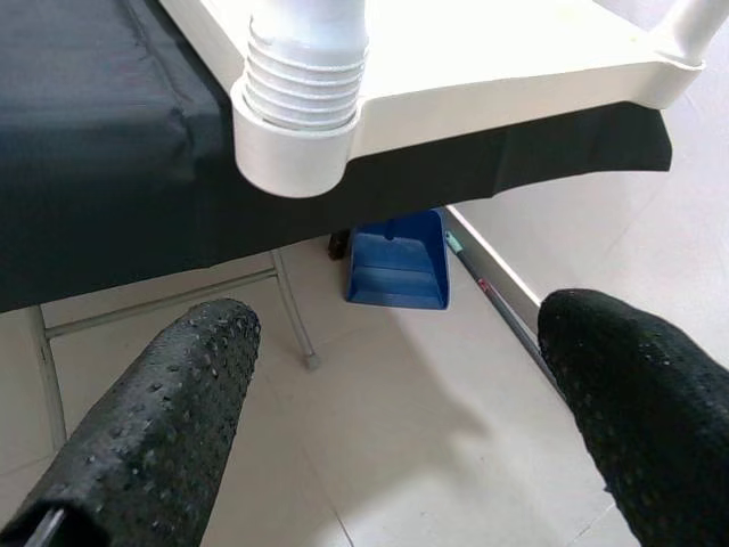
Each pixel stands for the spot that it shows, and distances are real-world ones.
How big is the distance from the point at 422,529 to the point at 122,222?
738 millimetres

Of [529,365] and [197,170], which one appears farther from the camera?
[529,365]

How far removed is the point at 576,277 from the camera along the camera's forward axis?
3.227 feet

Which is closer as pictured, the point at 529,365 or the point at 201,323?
the point at 201,323

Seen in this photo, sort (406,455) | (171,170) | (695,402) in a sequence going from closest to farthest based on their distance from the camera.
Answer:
(695,402), (171,170), (406,455)

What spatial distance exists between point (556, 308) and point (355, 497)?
2.547 feet

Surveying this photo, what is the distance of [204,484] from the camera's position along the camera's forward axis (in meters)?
0.067

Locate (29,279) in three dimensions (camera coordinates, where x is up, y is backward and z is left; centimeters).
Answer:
(-0.3, -21.4, 15.8)

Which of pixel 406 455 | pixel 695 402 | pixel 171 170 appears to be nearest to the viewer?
pixel 695 402

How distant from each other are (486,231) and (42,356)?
93.6 centimetres

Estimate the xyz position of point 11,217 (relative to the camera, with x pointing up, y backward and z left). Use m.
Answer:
(0.024, -0.195, 0.151)

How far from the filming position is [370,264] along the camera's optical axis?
1016mm

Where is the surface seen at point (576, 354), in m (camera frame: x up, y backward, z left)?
(-0.015, -0.085, -0.038)

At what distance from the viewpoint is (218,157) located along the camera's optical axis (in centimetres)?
22.4

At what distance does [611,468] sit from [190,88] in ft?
0.764

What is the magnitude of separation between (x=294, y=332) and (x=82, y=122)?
73.3 centimetres

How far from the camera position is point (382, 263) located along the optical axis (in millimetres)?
1027

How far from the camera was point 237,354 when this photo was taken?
86 mm

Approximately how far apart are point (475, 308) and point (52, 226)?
92.9cm

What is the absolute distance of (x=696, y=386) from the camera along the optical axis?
0.204 feet

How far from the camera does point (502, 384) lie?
94.4cm

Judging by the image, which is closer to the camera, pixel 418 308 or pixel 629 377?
pixel 629 377

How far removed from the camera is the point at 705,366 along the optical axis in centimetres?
6.5
